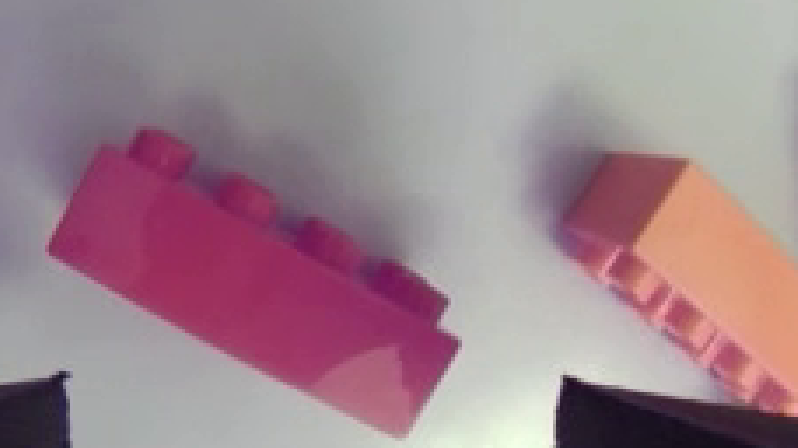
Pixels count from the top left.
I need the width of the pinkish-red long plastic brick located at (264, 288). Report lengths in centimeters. 2.0
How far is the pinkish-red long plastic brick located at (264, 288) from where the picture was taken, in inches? 4.6
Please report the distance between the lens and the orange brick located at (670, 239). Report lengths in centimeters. 12.3
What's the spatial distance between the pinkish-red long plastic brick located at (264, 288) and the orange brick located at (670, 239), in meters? 0.066
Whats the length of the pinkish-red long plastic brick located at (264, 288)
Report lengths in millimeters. 62
